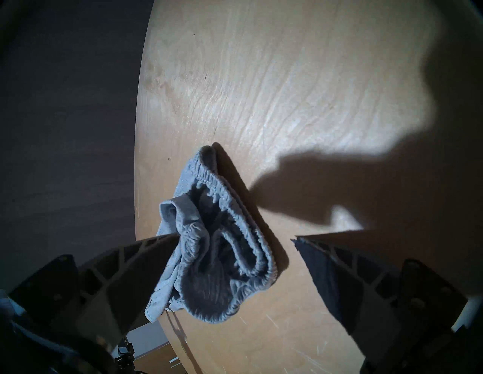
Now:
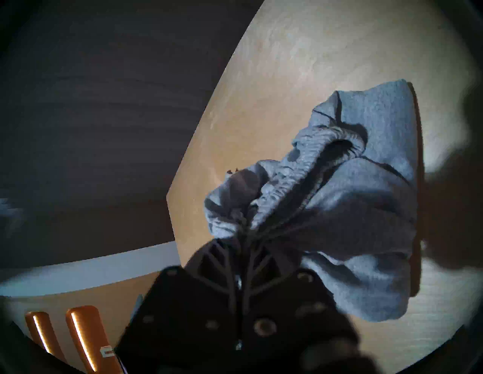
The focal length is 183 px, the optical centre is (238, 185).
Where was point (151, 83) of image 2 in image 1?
[110, 183]
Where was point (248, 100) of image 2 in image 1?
[144, 203]
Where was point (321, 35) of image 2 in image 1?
[150, 172]
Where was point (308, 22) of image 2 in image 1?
[146, 164]
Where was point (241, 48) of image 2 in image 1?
[135, 173]
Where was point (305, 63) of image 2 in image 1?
[150, 186]
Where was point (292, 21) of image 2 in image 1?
[143, 162]
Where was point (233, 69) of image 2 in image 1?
[136, 185]
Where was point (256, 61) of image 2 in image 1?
[140, 182]
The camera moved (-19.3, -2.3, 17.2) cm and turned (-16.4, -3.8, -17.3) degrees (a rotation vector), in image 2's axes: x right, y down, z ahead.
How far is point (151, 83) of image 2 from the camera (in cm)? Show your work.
In image 1: (110, 183)
Lens distortion: too large to triangulate
Estimated depth: about 81.4 cm
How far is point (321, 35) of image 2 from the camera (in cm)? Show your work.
In image 1: (150, 172)
Lens distortion: too large to triangulate
Estimated depth: about 14.8 cm
